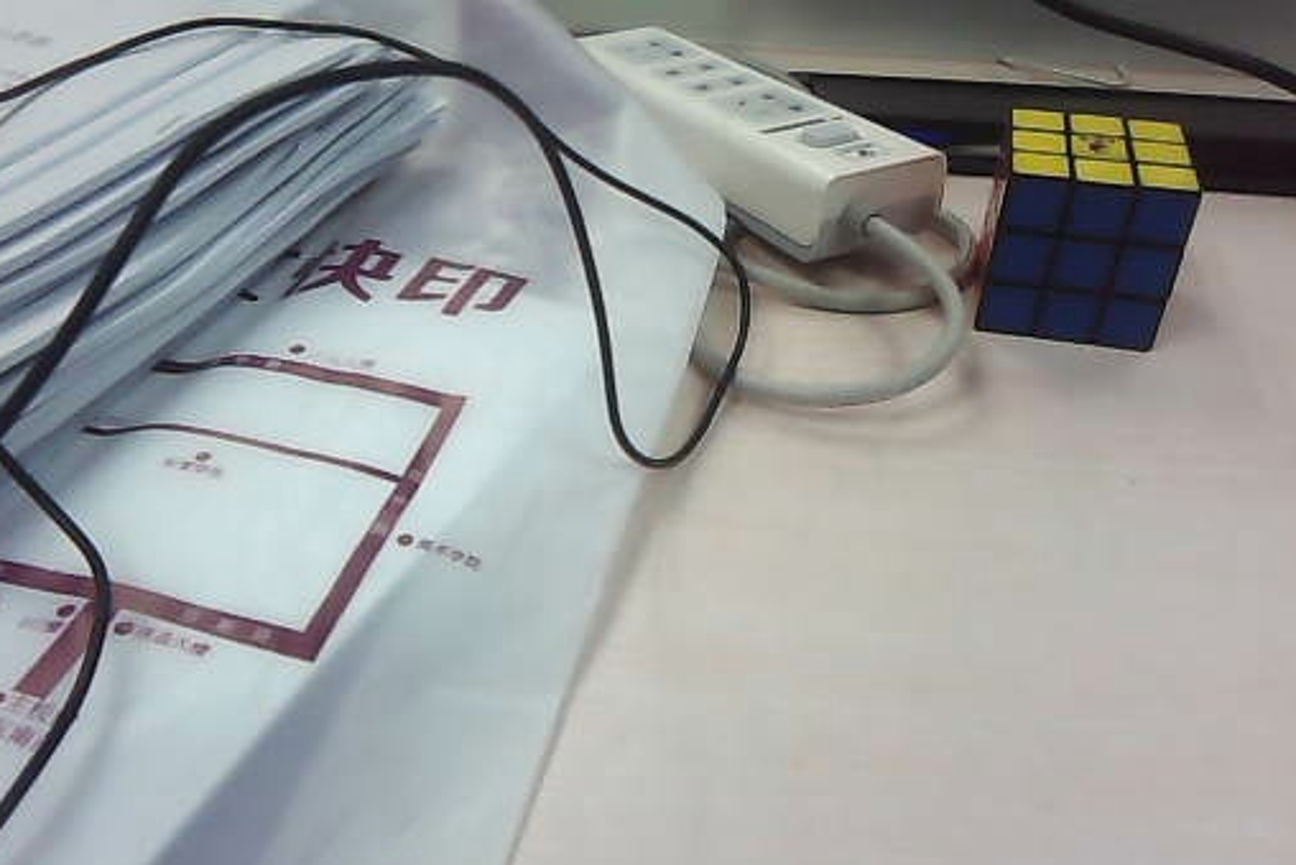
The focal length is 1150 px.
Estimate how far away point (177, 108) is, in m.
0.33
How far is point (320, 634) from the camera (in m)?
0.25
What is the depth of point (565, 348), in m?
0.34
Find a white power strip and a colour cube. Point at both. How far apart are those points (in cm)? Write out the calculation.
White power strip: pixel (802, 169), depth ≈ 40.4 cm
Colour cube: pixel (1098, 195), depth ≈ 36.2 cm
Offset across the image ≈ 8.7 cm
Depth offset = 40.4 − 36.2 = 4.2 cm
Distance = √(offset across the image² + depth offset²) = √(8.7² + 4.2²) = 9.7 cm
